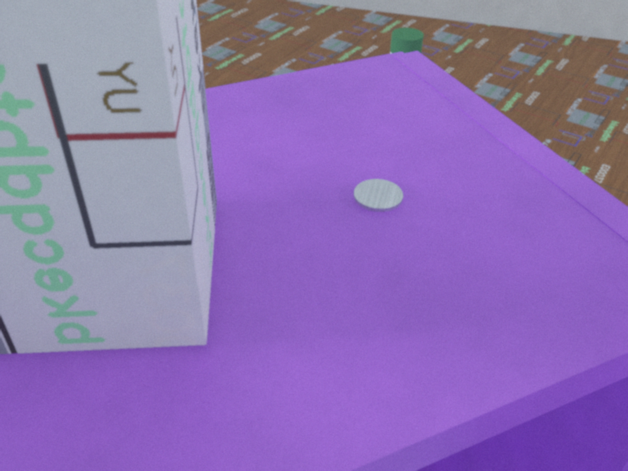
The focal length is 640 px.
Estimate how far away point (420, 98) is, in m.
0.309
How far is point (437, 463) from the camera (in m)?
0.430
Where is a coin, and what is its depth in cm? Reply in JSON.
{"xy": [378, 195], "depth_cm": 24.4}
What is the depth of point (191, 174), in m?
0.169
